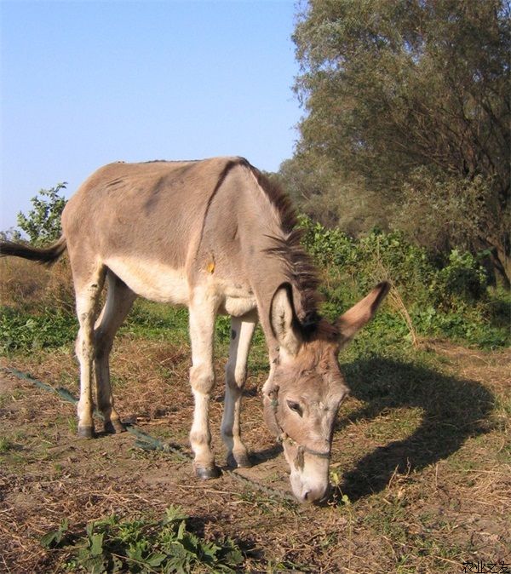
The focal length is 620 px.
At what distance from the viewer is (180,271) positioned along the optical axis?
15.5ft

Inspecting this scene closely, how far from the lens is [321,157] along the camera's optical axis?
605 inches

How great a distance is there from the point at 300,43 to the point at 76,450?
40.3 ft

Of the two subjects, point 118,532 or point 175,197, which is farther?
point 175,197

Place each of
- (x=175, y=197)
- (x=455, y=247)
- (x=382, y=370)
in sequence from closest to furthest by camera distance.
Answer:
(x=175, y=197) < (x=382, y=370) < (x=455, y=247)

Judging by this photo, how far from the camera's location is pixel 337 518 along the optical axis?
3605mm

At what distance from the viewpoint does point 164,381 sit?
6551 millimetres

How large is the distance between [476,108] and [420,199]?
3321mm

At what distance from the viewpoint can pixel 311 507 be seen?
3.76 m

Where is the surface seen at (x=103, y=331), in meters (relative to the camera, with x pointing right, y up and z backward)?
(-1.39, -0.41, -5.64)

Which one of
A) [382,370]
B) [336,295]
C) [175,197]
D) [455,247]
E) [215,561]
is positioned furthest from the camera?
[455,247]

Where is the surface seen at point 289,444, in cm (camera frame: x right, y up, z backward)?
(21, -96, -375)

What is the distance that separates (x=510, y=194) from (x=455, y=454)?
11.6 metres

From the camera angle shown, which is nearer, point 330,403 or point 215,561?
point 215,561

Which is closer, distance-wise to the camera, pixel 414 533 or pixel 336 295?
pixel 414 533

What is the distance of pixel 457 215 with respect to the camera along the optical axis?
494 inches

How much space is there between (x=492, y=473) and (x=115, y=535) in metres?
2.59

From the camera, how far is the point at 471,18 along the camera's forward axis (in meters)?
13.0

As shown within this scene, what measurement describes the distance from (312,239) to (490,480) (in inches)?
364

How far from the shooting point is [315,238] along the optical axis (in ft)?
42.2

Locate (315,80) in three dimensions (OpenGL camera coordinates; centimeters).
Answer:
(134, 460, -1371)

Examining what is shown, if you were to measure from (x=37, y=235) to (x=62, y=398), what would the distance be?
6.24 m

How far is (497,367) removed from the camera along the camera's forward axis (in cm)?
709
